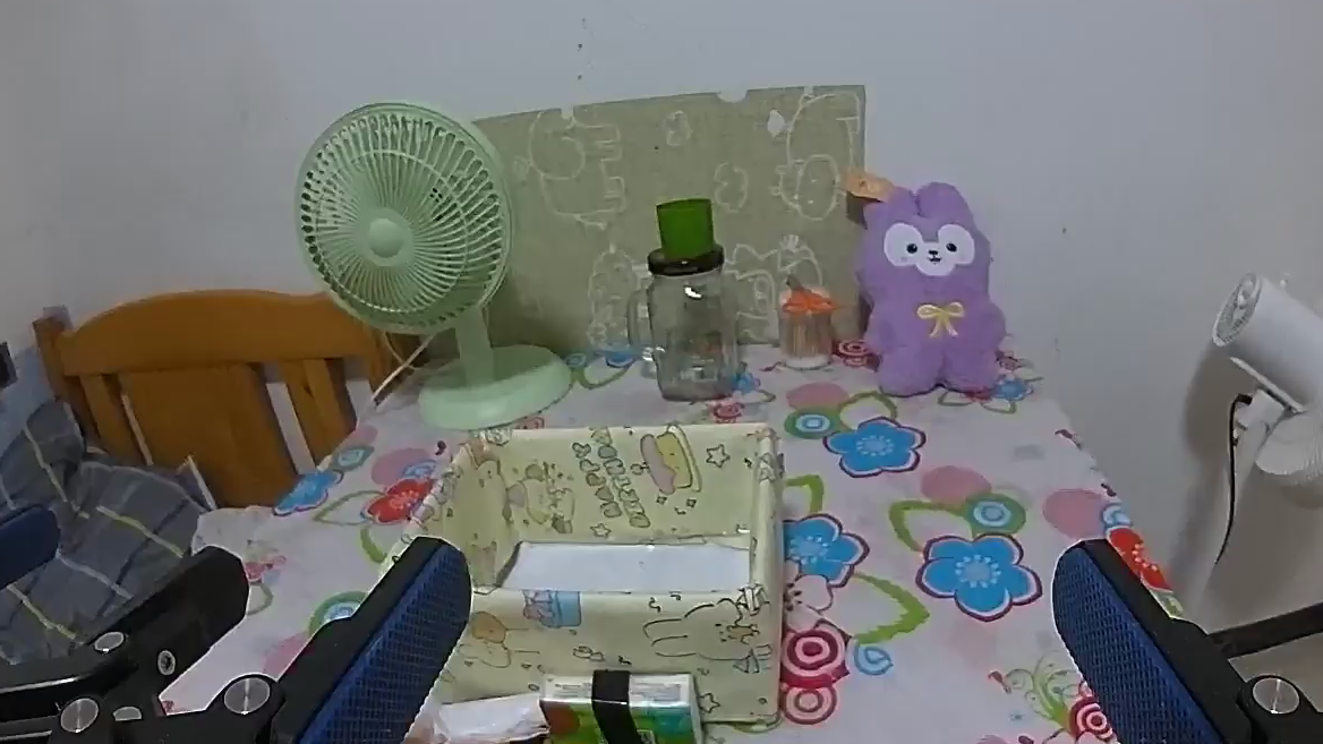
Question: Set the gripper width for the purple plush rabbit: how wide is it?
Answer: The purple plush rabbit is approximately 0.120 metres in width.

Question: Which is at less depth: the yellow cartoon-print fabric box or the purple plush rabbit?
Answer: Between the yellow cartoon-print fabric box and the purple plush rabbit, the one that comes first in depth is the yellow cartoon-print fabric box.

